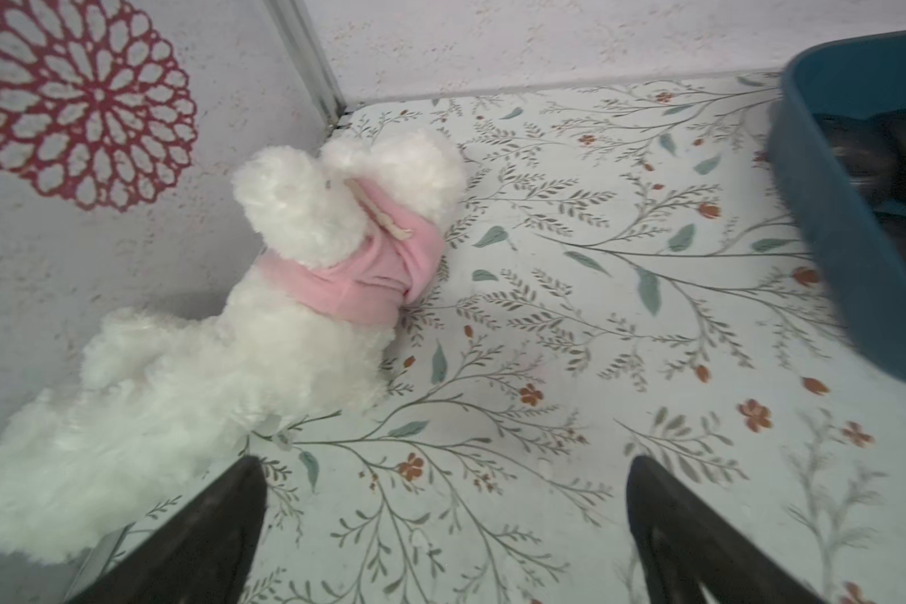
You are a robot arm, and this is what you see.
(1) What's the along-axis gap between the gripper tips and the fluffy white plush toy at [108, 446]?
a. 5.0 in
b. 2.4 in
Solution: b. 2.4 in
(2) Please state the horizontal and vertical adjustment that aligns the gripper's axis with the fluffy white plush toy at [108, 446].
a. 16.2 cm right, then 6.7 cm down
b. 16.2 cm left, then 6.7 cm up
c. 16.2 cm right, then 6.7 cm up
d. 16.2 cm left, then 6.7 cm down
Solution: d. 16.2 cm left, then 6.7 cm down
